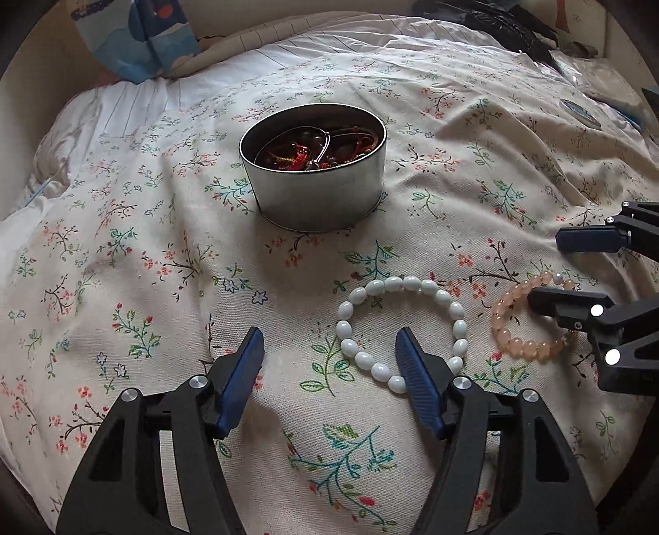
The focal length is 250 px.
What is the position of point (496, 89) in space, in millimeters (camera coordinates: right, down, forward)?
(248, -262, 239)

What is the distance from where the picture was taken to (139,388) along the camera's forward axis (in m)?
0.110

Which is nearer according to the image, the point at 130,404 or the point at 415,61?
the point at 130,404

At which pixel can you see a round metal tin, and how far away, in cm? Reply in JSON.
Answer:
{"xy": [312, 176], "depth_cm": 12.7}

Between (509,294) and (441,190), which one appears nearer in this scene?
(509,294)

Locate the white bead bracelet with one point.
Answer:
[380, 372]

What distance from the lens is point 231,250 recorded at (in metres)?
0.151

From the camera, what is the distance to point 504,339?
10.4 cm

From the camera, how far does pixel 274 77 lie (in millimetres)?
360

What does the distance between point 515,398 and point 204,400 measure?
0.105m

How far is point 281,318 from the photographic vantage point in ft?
0.425

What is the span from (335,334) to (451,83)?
302mm

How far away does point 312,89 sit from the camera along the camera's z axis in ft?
0.921

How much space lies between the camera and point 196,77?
0.480m

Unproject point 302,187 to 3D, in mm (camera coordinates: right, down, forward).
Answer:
(-13, -44, 133)

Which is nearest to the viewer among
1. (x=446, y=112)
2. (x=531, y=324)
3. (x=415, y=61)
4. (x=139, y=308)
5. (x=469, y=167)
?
(x=531, y=324)

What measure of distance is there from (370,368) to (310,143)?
0.519 feet

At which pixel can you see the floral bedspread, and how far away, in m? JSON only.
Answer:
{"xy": [124, 256], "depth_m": 0.159}

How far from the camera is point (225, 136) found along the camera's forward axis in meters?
0.236
